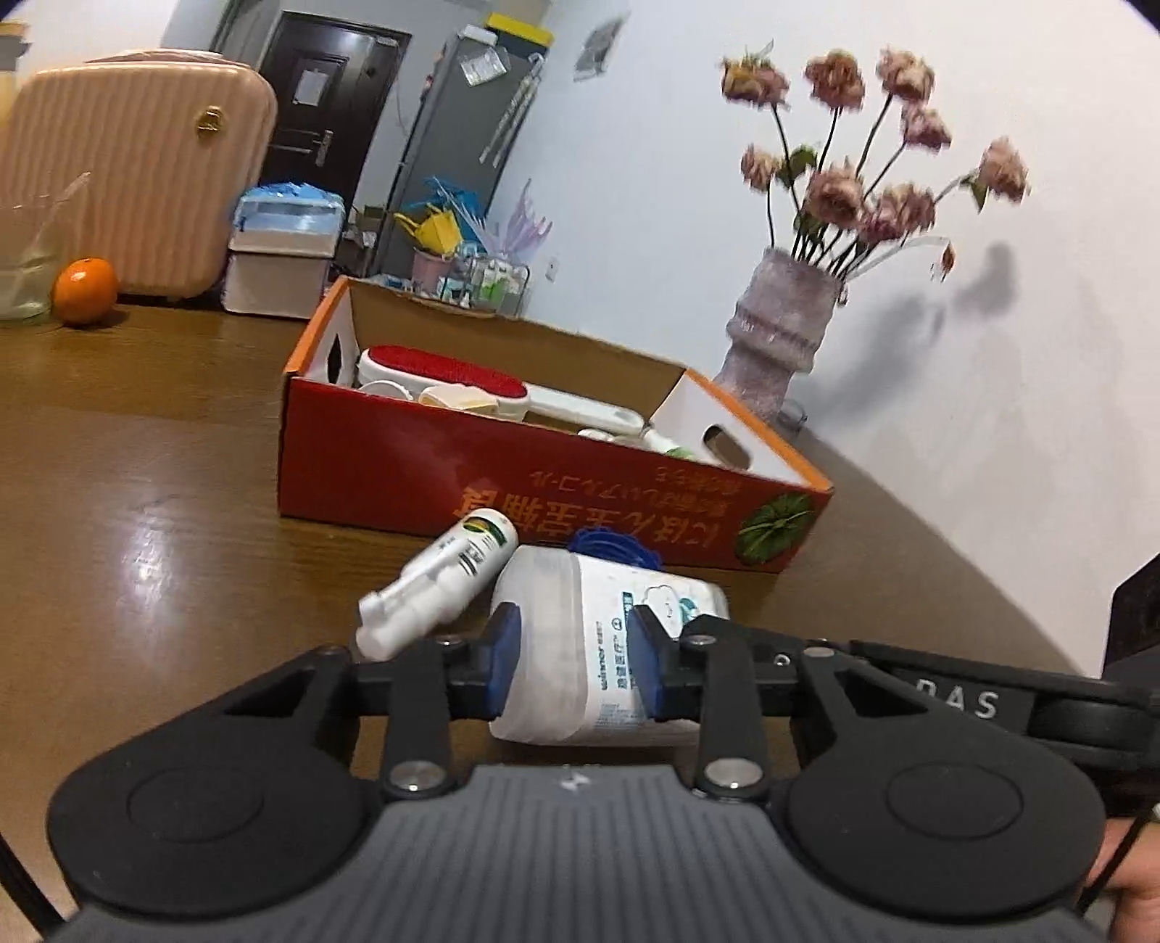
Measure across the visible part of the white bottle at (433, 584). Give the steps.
Actual size ≈ 2.8 cm
Edge pixels: (413, 558), (458, 615)
Size in the image = sqrt((458 - 413)^2 + (615 - 558)^2) = 73 px
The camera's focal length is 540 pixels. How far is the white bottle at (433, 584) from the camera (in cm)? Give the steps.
Distance = focal length * actual size / size in the image = 540 * 2.8 / 73 = 20.7 cm
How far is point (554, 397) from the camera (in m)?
0.43
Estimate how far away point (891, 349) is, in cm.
73.5
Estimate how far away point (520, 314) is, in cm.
210.3
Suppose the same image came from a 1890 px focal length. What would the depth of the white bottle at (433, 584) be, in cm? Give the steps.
Distance = focal length * actual size / size in the image = 1890 * 2.8 / 73 = 72.5 cm
